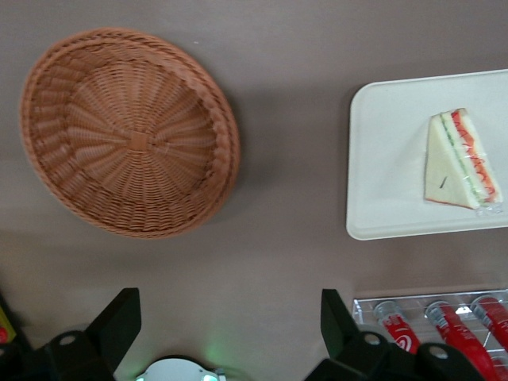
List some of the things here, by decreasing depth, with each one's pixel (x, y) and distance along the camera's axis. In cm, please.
red soda can: [388, 313]; 59.0 cm
red soda can: [449, 325]; 56.6 cm
white tray: [389, 121]; 45.9 cm
brown wicker basket: [125, 128]; 44.6 cm
wrapped sandwich: [459, 171]; 42.6 cm

